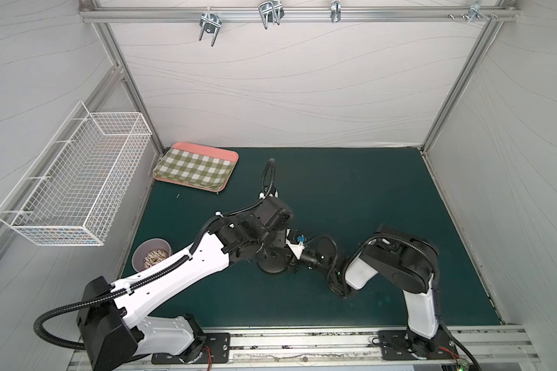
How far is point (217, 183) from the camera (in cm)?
109.9
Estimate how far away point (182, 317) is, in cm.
65.4
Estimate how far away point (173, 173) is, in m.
1.137
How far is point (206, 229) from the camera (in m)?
0.520
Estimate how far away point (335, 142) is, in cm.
125.2
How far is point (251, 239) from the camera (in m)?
0.529
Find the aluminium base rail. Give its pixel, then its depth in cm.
(249, 347), 76.7 cm
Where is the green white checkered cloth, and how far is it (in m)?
(187, 168), 1.162 m
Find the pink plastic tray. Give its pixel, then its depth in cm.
(195, 149), 123.2 cm
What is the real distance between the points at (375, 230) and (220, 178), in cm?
69.1
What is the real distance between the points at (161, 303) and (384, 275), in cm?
40.7
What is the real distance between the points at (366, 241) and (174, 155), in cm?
91.4
